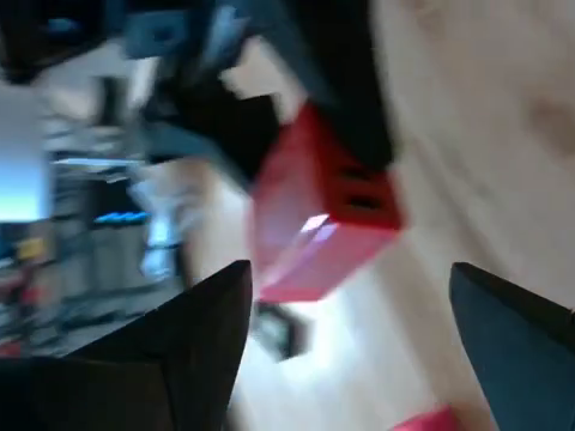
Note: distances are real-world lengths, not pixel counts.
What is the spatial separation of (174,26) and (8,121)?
0.380 meters

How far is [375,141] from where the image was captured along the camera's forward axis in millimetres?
111

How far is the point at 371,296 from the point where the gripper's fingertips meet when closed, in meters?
0.188

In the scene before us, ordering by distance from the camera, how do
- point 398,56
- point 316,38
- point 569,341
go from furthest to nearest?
point 398,56
point 316,38
point 569,341

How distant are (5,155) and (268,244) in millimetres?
423

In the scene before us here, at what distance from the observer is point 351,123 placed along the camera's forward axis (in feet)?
0.358

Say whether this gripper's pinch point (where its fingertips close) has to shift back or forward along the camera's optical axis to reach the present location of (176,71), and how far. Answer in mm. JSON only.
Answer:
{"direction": "forward", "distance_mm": 63}

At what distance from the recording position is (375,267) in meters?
0.283

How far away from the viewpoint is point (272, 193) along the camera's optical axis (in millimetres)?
133

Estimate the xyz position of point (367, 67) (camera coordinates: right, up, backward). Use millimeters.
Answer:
(24, 45, -115)

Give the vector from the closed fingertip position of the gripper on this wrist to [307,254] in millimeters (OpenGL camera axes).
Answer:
(-14, 9, 0)

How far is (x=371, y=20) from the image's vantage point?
0.393 ft

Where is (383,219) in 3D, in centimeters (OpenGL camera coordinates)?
(2.6, -0.1, -10.3)

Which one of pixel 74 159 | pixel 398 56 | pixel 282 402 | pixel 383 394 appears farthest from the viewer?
pixel 74 159

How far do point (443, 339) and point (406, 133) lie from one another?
0.136 meters

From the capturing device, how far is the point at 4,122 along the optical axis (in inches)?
17.05

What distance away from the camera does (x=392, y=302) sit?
0.888 ft

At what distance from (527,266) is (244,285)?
167 mm

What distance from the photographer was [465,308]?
0.309 ft

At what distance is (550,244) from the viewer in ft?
0.597

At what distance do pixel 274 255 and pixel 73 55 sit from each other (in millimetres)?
106

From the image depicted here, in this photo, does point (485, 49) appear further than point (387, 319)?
No

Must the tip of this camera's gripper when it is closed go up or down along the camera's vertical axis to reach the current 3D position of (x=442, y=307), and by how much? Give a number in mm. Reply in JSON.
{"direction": "down", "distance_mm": 38}

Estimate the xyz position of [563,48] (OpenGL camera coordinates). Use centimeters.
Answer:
(13.3, 8.0, -17.5)

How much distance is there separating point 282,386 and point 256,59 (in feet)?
1.126

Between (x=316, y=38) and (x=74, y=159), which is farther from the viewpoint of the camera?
(x=74, y=159)

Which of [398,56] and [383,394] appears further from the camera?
[383,394]
